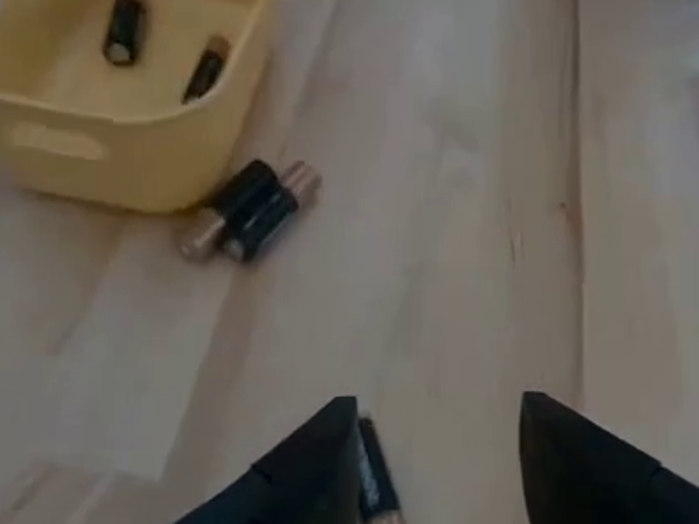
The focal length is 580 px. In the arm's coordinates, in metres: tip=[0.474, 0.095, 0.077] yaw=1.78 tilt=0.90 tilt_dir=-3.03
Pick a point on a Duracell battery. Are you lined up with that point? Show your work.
Duracell battery: pixel (381, 519)
Going straight down, the gripper lands at: (378, 511)
Offset right in the picture: about 0.002 m
Offset up in the picture: about -0.002 m
Picture right, in the arm's axes = (cos(yaw), sin(yaw)) = (cos(1.78), sin(1.78)) = (-0.208, 0.978)
Picture up, in the arm's axes = (-sin(yaw), cos(yaw)) = (-0.978, -0.208)
Move = offset right * picture right + offset up * picture up = 0.002 * (-0.208, 0.978) + (-0.002) * (-0.978, -0.208) = (0.002, 0.002) m
Goal = tip + move = (0.474, 0.095) + (0.002, 0.002) = (0.476, 0.097) m
Length of the move = sqrt(0.002^2 + 0.002^2) = 0.003 m
Lined up (within 0.02 m)? 0.003 < 0.02, so yes
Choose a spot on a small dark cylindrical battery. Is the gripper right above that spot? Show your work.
Small dark cylindrical battery: pixel (130, 27)
Going straight down, the gripper lands at: (378, 511)
Offset right in the picture: about -0.114 m
Offset up in the picture: about 0.210 m
Picture right, in the arm's axes = (cos(yaw), sin(yaw)) = (cos(1.78), sin(1.78)) = (-0.208, 0.978)
Picture up, in the arm's axes = (-sin(yaw), cos(yaw)) = (-0.978, -0.208)
Move = offset right * picture right + offset up * picture up = -0.114 * (-0.208, 0.978) + 0.210 * (-0.978, -0.208) = (-0.182, -0.155) m
Goal = tip + move = (0.474, 0.095) + (-0.182, -0.155) = (0.292, -0.060) m
Length of the move = sqrt((-0.182)^2 + (-0.155)^2) = 0.239 m
Lined up (within 0.02 m)? 0.239 >= 0.02, so no
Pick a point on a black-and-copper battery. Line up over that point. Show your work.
Black-and-copper battery: pixel (248, 239)
Going straight down, the gripper lands at: (378, 511)
Offset right in the picture: about -0.048 m
Offset up in the picture: about 0.096 m
Picture right, in the arm's axes = (cos(yaw), sin(yaw)) = (cos(1.78), sin(1.78)) = (-0.208, 0.978)
Picture up, in the arm's axes = (-sin(yaw), cos(yaw)) = (-0.978, -0.208)
Move = offset right * picture right + offset up * picture up = -0.048 * (-0.208, 0.978) + 0.096 * (-0.978, -0.208) = (-0.084, -0.067) m
Goal = tip + move = (0.474, 0.095) + (-0.084, -0.067) = (0.390, 0.028) m
Length of the move = sqrt((-0.084)^2 + (-0.067)^2) = 0.107 m
Already lined up (within 0.02 m)? 0.107 >= 0.02, so no
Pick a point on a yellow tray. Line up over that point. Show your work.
Yellow tray: pixel (87, 124)
Going straight down, the gripper lands at: (378, 511)
Offset right in the picture: about -0.095 m
Offset up in the picture: about 0.104 m
Picture right, in the arm's axes = (cos(yaw), sin(yaw)) = (cos(1.78), sin(1.78)) = (-0.208, 0.978)
Picture up, in the arm's axes = (-sin(yaw), cos(yaw)) = (-0.978, -0.208)
Move = offset right * picture right + offset up * picture up = -0.095 * (-0.208, 0.978) + 0.104 * (-0.978, -0.208) = (-0.082, -0.115) m
Goal = tip + move = (0.474, 0.095) + (-0.082, -0.115) = (0.392, -0.020) m
Length of the move = sqrt((-0.082)^2 + (-0.115)^2) = 0.141 m
Already lined up (within 0.02 m)? 0.141 >= 0.02, so no
